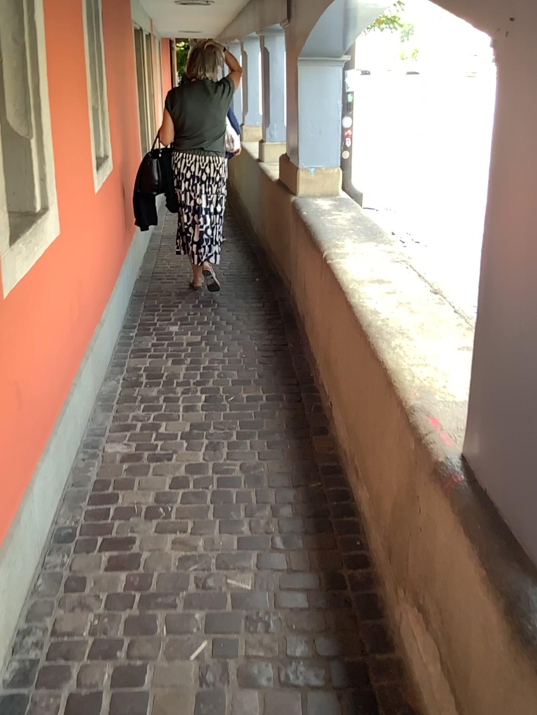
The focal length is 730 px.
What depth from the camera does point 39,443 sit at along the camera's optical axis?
2431 millimetres

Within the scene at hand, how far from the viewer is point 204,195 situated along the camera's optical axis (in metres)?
4.93

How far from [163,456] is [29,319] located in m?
0.91

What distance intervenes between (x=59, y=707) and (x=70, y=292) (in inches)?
66.4

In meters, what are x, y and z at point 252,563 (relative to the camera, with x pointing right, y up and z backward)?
(-0.05, -0.65, -2.34)

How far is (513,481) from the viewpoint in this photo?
4.44 feet

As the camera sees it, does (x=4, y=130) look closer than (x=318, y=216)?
Yes

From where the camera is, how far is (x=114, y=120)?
463 centimetres

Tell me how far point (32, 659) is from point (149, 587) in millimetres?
398

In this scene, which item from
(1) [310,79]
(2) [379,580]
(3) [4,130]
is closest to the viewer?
(3) [4,130]

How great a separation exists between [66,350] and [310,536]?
123 cm

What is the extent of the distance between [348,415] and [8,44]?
157cm

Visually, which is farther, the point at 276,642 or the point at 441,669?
the point at 276,642

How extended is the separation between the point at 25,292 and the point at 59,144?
81cm

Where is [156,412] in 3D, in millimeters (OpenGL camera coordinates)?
(-516, -251, -3365)

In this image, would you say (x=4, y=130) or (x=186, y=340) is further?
(x=186, y=340)

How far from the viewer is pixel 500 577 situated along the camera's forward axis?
4.27 feet

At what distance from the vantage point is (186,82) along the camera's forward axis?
4.73m

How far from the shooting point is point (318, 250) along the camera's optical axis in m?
3.83

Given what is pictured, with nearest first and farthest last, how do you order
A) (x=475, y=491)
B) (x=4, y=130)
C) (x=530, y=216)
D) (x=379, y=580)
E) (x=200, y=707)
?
(x=530, y=216)
(x=475, y=491)
(x=200, y=707)
(x=4, y=130)
(x=379, y=580)

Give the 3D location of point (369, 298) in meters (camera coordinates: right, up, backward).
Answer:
(0.38, 0.22, -2.74)

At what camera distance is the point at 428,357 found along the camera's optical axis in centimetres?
220

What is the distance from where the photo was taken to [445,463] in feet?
5.52
